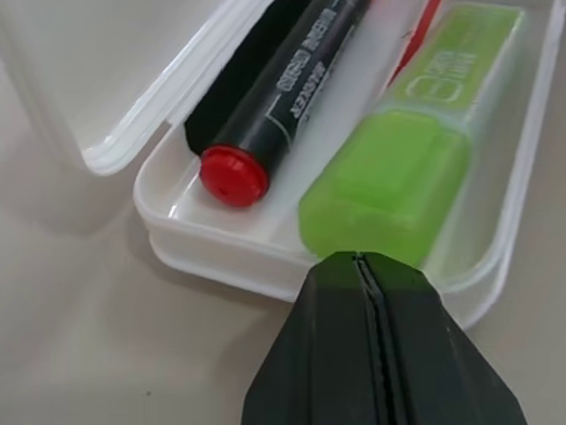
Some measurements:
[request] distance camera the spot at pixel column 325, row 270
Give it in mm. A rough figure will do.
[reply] The spot at pixel column 325, row 270 sits about 95 millimeters away.
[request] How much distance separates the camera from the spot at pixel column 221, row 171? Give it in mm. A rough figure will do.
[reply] It's about 143 millimeters away.
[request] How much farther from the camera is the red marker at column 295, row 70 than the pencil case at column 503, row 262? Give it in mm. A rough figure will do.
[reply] It's 41 millimeters farther away.
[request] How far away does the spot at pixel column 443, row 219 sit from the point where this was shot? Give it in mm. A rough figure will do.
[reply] Around 120 millimeters.
